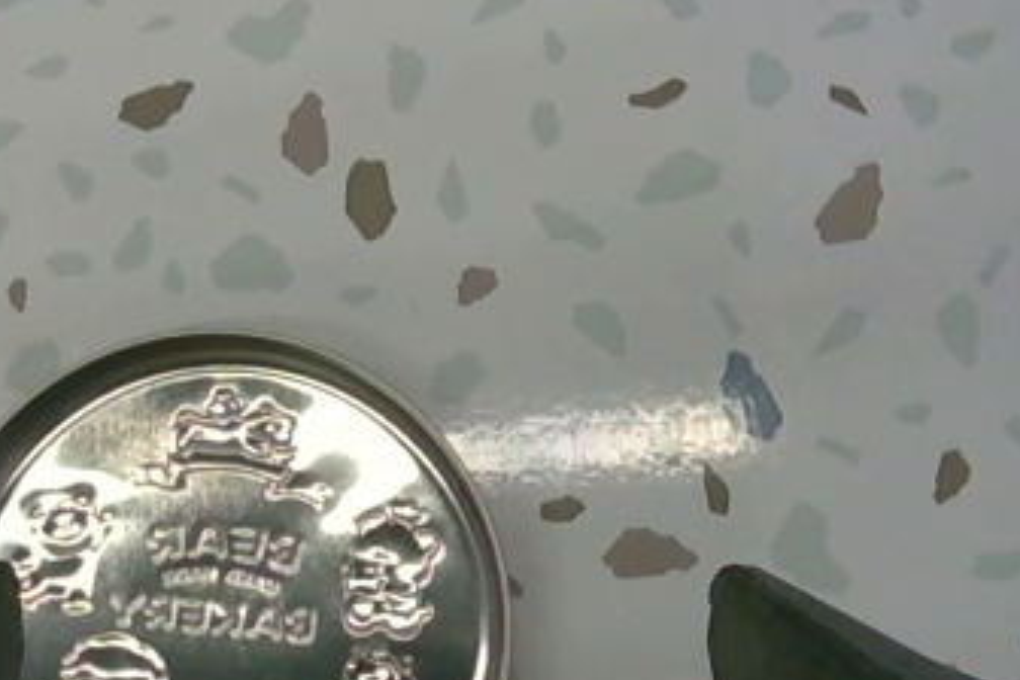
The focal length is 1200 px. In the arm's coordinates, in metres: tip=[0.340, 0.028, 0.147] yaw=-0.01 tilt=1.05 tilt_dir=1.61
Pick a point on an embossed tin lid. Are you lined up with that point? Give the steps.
Embossed tin lid: pixel (265, 602)
Going straight down, the gripper lands at: (424, 627)
Gap right in the image ≈ -0.037 m
Gap up in the image ≈ 0.006 m
Image right, in the arm's axes = (cos(yaw), sin(yaw)) = (cos(-0.01), sin(-0.01)) = (1.000, -0.010)
Image up, in the arm's axes = (-sin(yaw), cos(yaw)) = (0.010, 1.000)
Move = gap right * image right + gap up * image up = -0.037 * (1.000, -0.010) + 0.006 * (0.010, 1.000) = (-0.037, 0.006) m
Target = tip + move = (0.340, 0.028) + (-0.037, 0.006) = (0.303, 0.034) m
Length of the move = sqrt((-0.037)^2 + 0.006^2) = 0.037 m
Lined up (within 0.02 m)? 0.037 >= 0.02, so no
